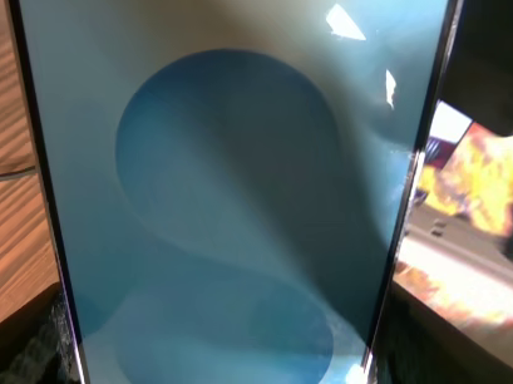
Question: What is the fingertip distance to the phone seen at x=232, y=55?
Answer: 60 millimeters

